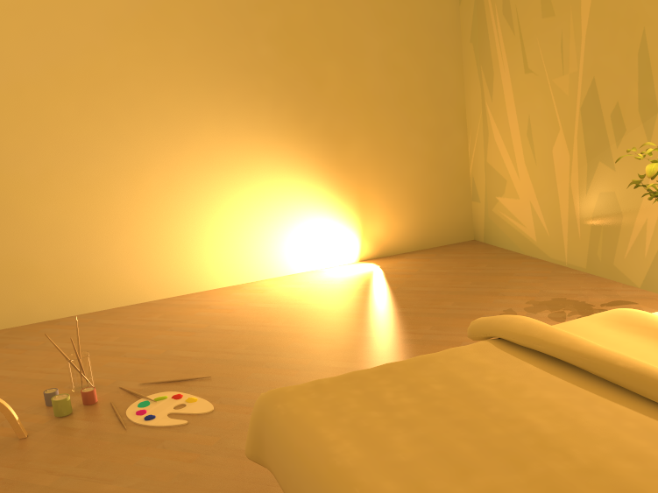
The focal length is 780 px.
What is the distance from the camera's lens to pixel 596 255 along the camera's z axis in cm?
430

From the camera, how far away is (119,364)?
367 centimetres

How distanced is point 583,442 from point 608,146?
2760 millimetres

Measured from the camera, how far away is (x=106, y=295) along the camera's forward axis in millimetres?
4656

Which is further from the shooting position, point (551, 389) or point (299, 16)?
point (299, 16)

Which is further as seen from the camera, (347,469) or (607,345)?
(607,345)

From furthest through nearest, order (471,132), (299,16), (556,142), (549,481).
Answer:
(471,132), (299,16), (556,142), (549,481)

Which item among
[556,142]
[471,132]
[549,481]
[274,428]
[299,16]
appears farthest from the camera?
[471,132]

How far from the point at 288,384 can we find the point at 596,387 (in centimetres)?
157

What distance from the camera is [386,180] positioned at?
5194 millimetres

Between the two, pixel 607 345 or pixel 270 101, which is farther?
pixel 270 101

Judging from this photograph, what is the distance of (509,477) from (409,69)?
3.94 m

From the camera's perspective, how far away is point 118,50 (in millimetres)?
4456

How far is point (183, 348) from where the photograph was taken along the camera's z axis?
12.5ft

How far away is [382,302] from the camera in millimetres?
4237

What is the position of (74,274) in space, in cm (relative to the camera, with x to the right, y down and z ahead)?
(-151, 17, 457)

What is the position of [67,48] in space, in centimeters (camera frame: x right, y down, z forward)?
(-147, -112, 436)

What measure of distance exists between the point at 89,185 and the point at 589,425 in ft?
11.5

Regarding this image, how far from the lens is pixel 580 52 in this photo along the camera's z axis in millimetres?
4147

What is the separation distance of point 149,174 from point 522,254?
93.5 inches

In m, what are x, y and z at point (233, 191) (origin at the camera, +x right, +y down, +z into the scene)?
(-0.60, -0.34, 4.83)

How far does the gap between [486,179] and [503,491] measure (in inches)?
154

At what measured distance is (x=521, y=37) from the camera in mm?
4598
